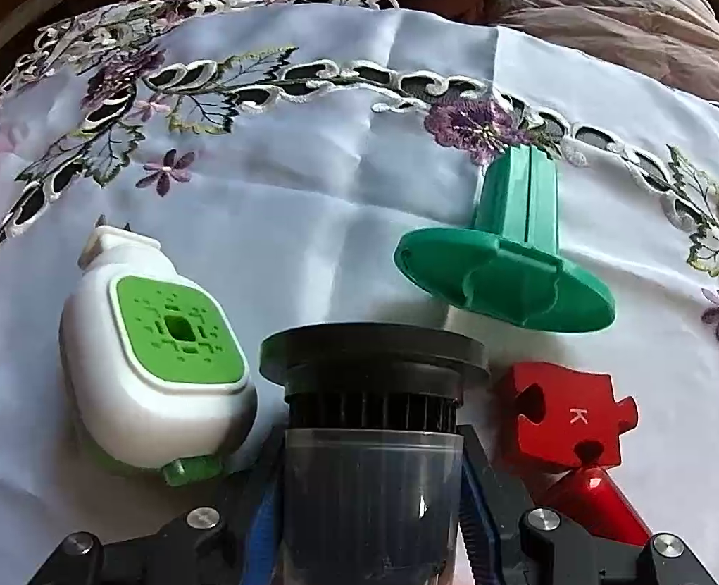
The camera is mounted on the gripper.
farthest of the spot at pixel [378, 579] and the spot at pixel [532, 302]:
spot at pixel [532, 302]
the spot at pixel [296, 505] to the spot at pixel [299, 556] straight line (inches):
0.5
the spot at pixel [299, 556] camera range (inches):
3.3
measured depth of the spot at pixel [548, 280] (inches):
4.8
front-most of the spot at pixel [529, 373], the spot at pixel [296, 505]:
spot at pixel [296, 505]
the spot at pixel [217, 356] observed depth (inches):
4.1
